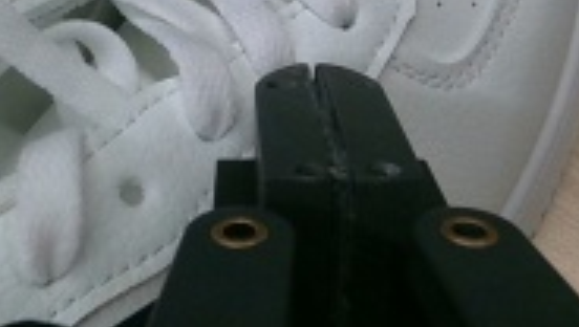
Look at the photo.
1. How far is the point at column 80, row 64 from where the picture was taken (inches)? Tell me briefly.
The point at column 80, row 64 sits 3.8 inches from the camera.
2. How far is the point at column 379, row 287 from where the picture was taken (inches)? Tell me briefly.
The point at column 379, row 287 sits 3.1 inches from the camera.
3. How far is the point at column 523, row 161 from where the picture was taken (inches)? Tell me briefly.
The point at column 523, row 161 sits 5.4 inches from the camera.
